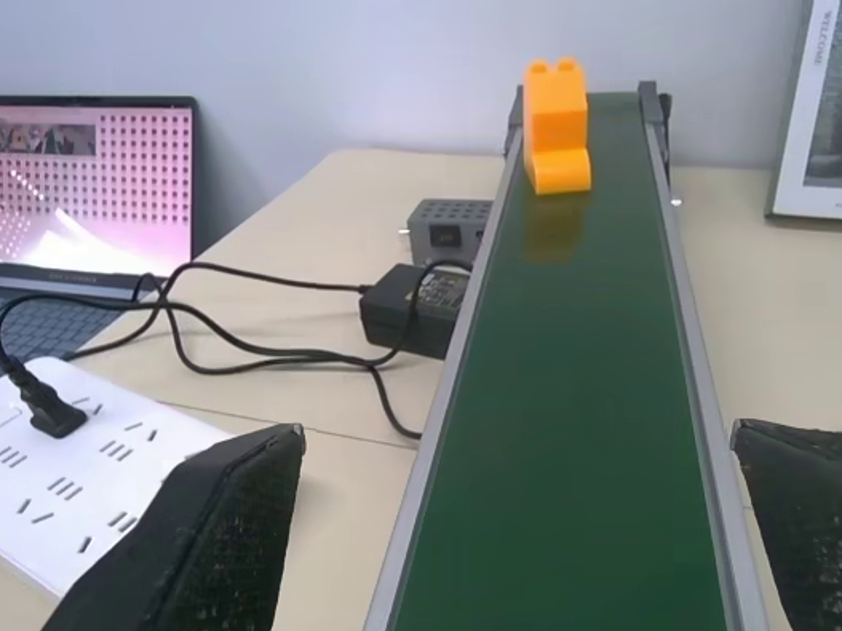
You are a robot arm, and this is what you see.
max dimension of the block at column 556, row 158 = 0.08 metres.
width (the block at column 556, row 158) = 0.04 metres.
the dark green conveyor at column 563, row 619 vs the block at column 556, row 158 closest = The dark green conveyor.
